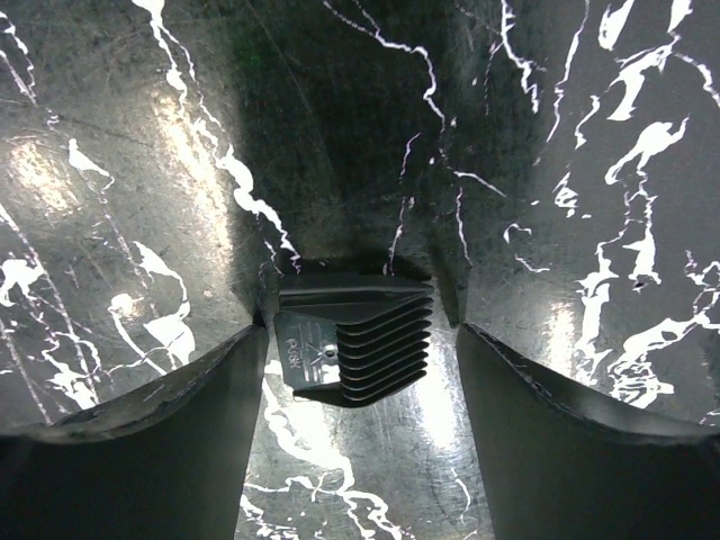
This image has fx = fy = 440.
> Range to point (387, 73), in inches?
around 4 inches
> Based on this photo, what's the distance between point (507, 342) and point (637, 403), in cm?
around 7 centimeters
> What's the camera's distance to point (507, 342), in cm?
around 16 centimeters
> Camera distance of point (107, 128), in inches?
around 4 inches
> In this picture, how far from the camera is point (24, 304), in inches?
around 6 inches
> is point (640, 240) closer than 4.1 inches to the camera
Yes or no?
no
